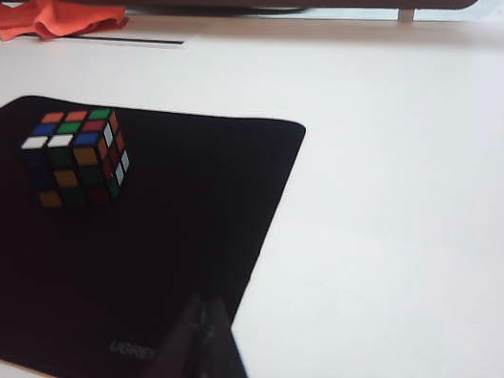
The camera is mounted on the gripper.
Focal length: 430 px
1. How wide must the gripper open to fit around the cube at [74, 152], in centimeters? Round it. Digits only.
8
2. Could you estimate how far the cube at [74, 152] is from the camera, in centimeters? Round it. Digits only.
32
